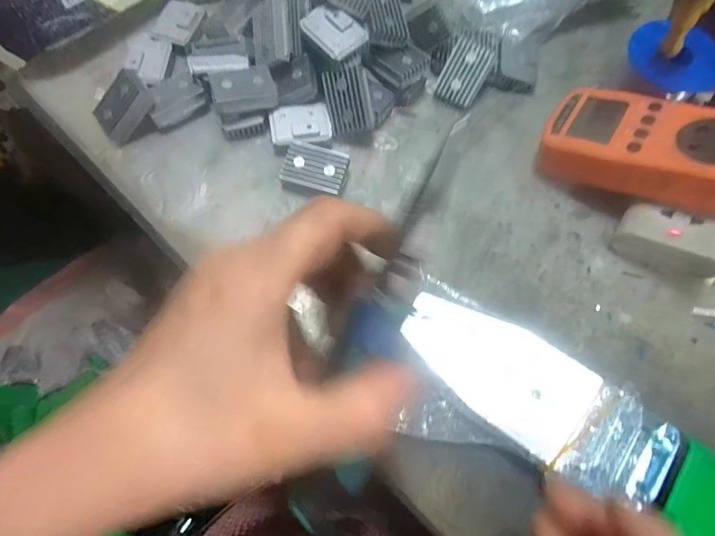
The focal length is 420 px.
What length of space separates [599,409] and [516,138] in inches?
8.37

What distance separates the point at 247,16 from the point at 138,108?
11.1 centimetres

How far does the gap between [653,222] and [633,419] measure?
0.439ft

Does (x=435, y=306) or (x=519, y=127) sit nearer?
(x=435, y=306)

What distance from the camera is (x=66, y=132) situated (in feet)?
1.075

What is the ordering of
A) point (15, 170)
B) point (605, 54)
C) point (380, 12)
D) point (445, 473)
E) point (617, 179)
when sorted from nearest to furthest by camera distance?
1. point (445, 473)
2. point (617, 179)
3. point (380, 12)
4. point (605, 54)
5. point (15, 170)

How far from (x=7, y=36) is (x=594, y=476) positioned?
48.6cm

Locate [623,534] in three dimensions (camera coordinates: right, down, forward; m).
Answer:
(0.078, 0.078, 0.124)

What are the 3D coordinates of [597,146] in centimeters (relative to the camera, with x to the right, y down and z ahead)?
(16.2, -8.2, 28.7)

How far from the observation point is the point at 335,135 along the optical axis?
32.5 cm

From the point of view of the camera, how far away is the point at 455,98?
0.345 metres

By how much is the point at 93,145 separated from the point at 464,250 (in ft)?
0.954

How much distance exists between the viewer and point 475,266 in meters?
0.299

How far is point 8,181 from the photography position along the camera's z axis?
1.174 m

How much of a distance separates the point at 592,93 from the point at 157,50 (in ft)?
1.122

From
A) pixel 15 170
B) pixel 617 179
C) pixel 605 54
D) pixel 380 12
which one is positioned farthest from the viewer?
pixel 15 170

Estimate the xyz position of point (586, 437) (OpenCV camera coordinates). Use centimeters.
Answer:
(12.5, 9.3, 23.2)

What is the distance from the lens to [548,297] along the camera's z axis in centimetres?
29.4

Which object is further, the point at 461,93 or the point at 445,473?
the point at 461,93

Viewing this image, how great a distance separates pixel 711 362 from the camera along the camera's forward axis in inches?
11.04

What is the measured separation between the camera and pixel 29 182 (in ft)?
3.953

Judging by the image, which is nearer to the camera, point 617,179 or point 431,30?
point 617,179

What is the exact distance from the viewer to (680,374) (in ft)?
0.911
